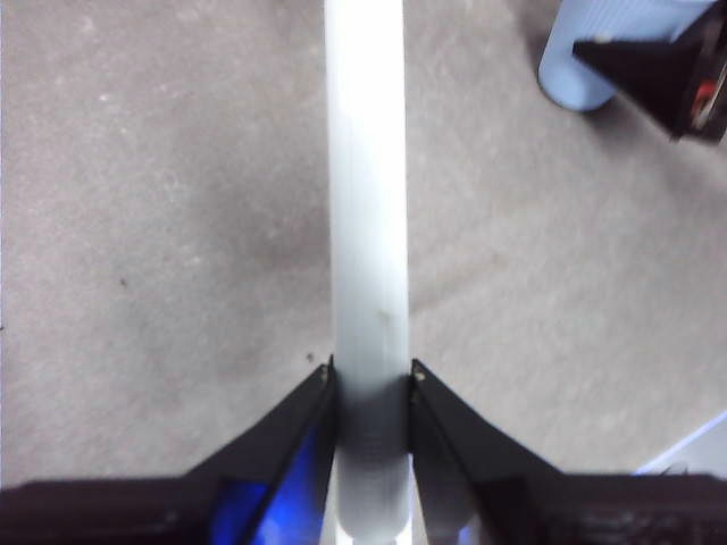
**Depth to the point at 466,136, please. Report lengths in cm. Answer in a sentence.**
The camera sees the point at 466,136 at a depth of 36.6cm.

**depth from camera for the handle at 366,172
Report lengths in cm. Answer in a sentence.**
The estimated depth of the handle at 366,172 from the camera is 11.3cm.

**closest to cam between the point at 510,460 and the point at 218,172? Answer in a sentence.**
In the depth comparison of the point at 510,460 and the point at 218,172, the closer one is the point at 510,460.

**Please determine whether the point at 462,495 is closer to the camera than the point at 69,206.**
yes

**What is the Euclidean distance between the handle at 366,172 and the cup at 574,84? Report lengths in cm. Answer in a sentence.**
The actual distance between the handle at 366,172 and the cup at 574,84 is close to 29.7cm.

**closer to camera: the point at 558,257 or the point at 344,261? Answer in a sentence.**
Between the point at 558,257 and the point at 344,261, the one more in the foreground is the point at 344,261.

